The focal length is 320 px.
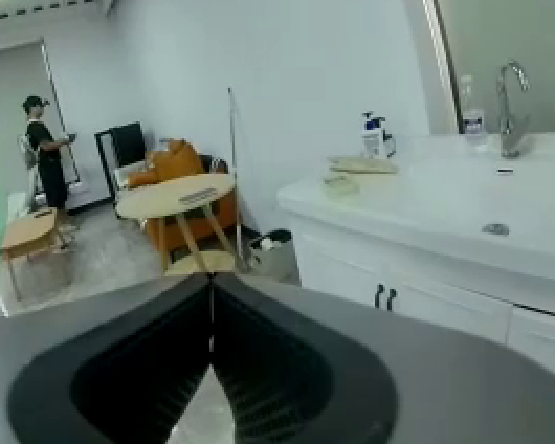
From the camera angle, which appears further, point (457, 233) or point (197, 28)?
point (197, 28)

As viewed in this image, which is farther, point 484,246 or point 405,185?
point 405,185

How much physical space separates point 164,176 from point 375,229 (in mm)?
2469

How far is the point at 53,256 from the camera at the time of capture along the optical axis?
8.705 feet

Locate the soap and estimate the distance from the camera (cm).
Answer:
(373, 139), 102.0 cm

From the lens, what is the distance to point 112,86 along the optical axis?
3589mm

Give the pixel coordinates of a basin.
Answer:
(526, 214)

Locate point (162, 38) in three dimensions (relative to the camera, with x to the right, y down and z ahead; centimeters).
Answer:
(-98.9, -158.2, 234.9)

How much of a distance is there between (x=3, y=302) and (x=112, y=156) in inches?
83.05

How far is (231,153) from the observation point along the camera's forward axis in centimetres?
215.4

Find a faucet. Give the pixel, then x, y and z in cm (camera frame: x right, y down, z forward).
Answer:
(509, 137), at (62.3, -18.4, 76.4)

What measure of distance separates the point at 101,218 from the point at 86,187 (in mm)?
719

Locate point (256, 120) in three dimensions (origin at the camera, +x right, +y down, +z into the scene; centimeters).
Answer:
(-10.9, -56.9, 174.9)

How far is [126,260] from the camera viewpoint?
247.5 cm

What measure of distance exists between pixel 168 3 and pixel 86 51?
2.189m

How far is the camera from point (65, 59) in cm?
321.5

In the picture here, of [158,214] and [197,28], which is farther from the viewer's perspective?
[197,28]

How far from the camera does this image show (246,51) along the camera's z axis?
154.9 centimetres

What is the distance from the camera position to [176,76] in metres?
2.385

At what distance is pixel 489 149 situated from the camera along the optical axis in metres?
0.834
